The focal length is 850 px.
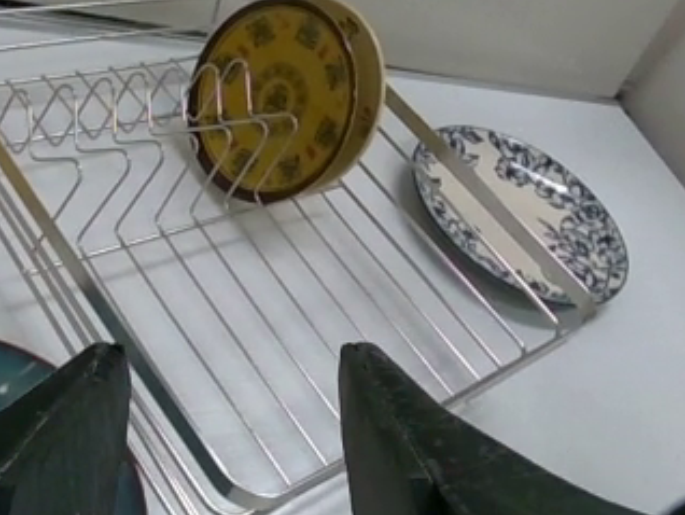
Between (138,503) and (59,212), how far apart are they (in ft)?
0.761

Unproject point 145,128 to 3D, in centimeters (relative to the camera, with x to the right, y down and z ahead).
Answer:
(-15.9, -10.4, 66.8)

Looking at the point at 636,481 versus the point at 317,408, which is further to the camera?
the point at 636,481

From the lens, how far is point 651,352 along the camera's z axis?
2.440ft

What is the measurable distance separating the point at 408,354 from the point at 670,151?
588 millimetres

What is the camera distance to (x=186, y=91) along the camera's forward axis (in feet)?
2.352

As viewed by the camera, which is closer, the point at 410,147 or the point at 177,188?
the point at 177,188

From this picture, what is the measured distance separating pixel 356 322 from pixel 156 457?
0.200m

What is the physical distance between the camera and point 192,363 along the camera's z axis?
53.2cm

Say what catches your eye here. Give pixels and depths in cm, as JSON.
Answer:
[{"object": "dish rack", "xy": [214, 274], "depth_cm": 59.0}]

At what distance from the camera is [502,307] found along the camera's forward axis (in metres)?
0.698

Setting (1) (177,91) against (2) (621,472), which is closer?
(2) (621,472)

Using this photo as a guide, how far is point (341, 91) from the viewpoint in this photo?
0.597 meters

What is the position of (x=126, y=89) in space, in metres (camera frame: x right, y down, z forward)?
(-0.178, -0.137, 0.678)

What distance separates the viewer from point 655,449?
2.172 feet

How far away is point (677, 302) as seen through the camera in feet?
2.674

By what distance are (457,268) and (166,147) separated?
0.256 meters

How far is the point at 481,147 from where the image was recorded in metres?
0.825
